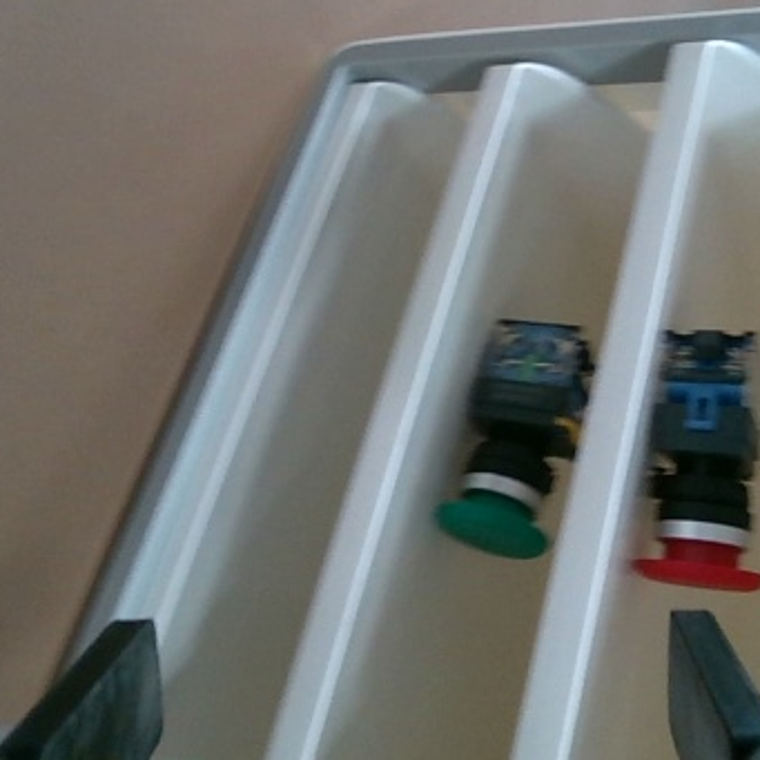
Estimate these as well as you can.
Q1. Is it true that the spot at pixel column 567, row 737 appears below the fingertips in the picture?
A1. Yes

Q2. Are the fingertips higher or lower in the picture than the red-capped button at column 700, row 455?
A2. Lower

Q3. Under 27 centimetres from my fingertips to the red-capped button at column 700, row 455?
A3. Yes

